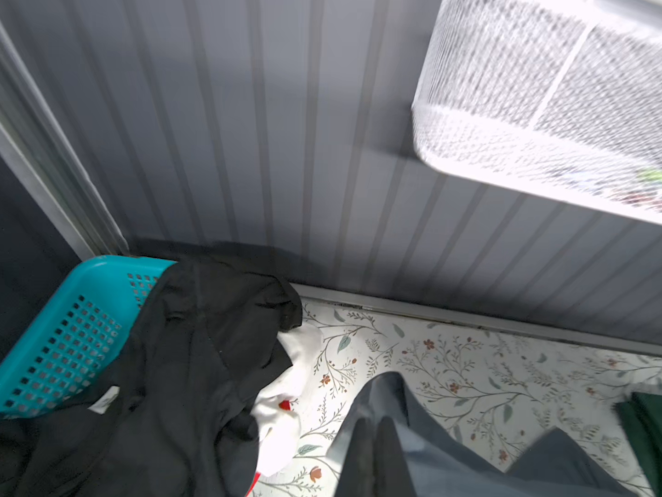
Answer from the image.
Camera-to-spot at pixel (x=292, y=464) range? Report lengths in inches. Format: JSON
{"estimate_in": 15.8}

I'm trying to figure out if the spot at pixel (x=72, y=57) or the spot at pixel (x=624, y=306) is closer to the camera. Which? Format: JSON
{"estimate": "spot at pixel (x=72, y=57)"}

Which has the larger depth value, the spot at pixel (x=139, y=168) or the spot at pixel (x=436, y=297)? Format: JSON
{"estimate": "spot at pixel (x=436, y=297)"}

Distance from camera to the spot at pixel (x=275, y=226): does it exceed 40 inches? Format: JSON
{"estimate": false}

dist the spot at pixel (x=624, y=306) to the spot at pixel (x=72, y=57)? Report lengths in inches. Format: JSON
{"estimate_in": 34.1}

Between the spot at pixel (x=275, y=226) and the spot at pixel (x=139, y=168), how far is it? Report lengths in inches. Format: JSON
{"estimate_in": 7.4}

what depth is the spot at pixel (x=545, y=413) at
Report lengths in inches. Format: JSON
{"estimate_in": 18.0}

